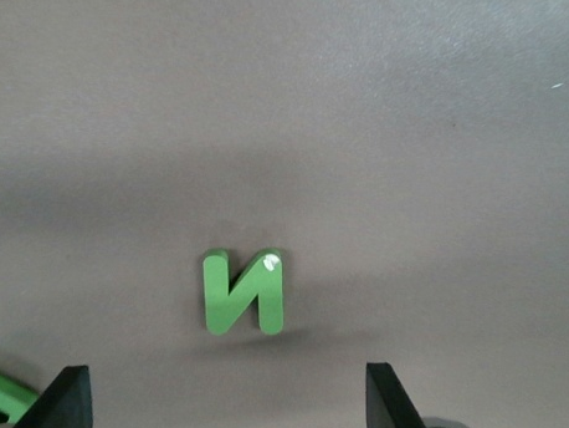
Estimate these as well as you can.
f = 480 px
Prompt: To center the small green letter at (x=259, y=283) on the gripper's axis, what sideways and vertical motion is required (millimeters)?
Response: right 11 millimeters, up 26 millimeters

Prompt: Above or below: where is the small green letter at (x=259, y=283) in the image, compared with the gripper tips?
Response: above

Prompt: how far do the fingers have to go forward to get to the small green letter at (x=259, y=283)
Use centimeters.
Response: 2.1 centimeters

